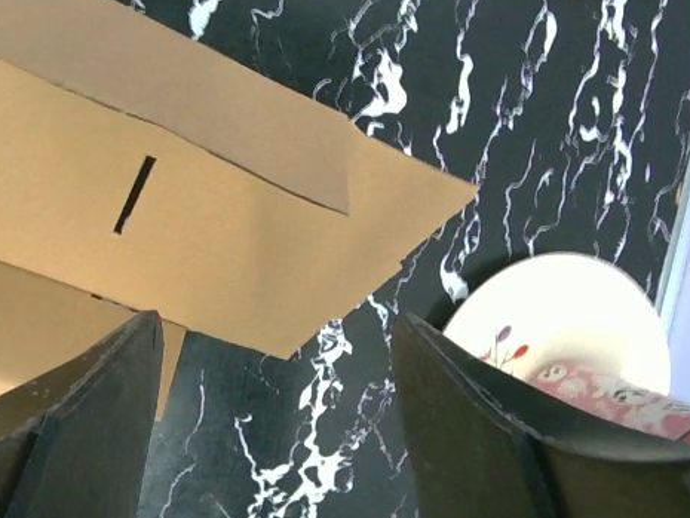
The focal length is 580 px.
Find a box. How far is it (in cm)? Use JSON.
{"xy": [33, 165], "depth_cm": 24.8}
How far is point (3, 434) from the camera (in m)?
0.075
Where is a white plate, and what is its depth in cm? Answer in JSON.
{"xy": [551, 309], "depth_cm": 41.0}
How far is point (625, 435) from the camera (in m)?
0.072
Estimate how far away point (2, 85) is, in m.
0.206
